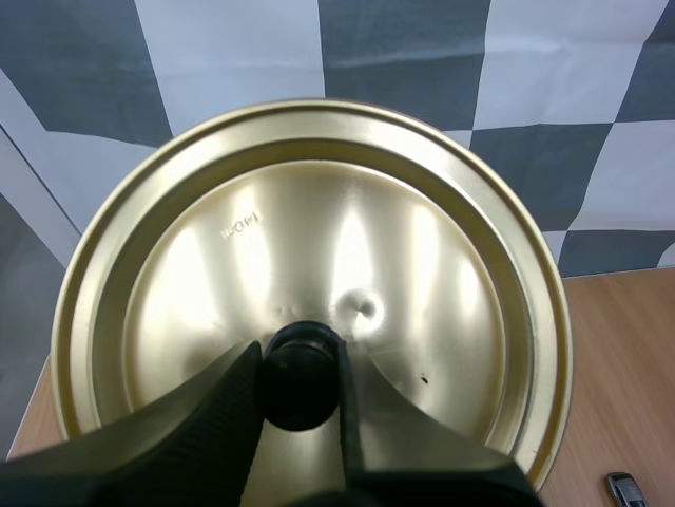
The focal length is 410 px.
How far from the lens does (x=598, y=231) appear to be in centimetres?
54.3

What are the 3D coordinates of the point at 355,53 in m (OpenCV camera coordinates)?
(0.010, -0.184, 0.378)

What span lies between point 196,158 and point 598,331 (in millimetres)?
559

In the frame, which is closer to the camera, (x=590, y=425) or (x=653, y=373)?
(x=590, y=425)

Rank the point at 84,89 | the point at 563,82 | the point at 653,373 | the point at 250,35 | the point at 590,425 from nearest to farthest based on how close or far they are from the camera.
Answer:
the point at 250,35 → the point at 84,89 → the point at 563,82 → the point at 590,425 → the point at 653,373

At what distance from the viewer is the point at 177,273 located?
0.153 m

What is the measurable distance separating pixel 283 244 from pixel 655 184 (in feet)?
1.734

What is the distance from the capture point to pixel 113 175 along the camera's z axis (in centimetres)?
46.3

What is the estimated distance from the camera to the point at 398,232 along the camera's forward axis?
153 mm

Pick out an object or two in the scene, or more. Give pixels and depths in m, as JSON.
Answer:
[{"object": "car", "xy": [628, 489], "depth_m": 0.398}, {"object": "lid", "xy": [316, 231], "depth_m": 0.153}]

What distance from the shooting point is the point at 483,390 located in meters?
0.149

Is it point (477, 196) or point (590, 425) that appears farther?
point (590, 425)

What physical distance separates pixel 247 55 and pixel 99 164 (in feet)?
0.714

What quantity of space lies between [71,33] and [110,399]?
350 mm

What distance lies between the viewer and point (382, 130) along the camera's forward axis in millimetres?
150

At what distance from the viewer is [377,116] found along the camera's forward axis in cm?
15.0

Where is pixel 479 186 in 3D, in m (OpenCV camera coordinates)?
(0.048, -0.024, 0.148)

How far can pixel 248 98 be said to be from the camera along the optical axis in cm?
39.7
